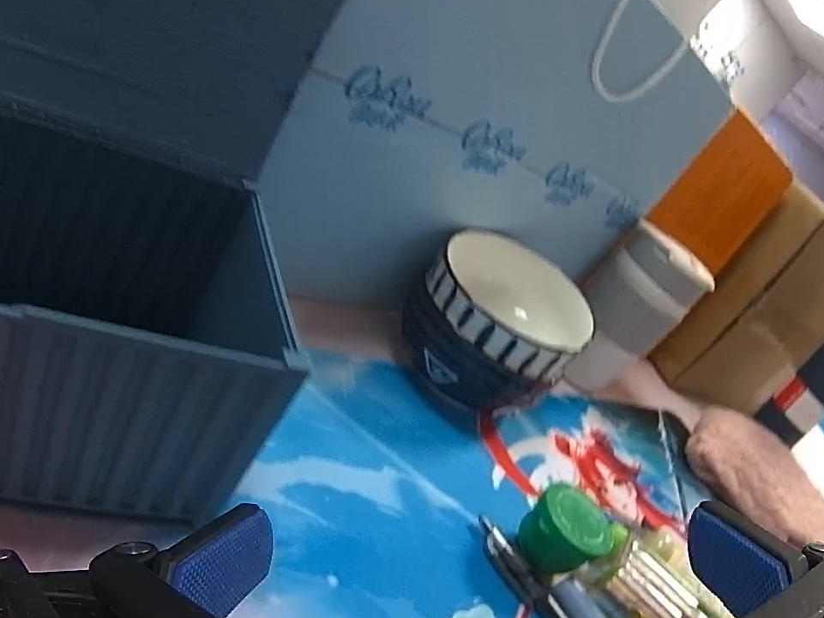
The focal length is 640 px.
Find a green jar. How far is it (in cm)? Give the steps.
Location: (567, 530)
Opposite edges: (536, 573), (596, 505)
Size in pixels = √((596 − 536)² + (573 − 505)²) = 91 px
True size ≈ 4.9 cm
Depth = focal length × true size ÷ size in pixels = 640 × 4.9 ÷ 91 = 34.5 cm
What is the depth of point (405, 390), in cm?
39.5
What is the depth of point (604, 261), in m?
0.551
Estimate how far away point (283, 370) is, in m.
0.187
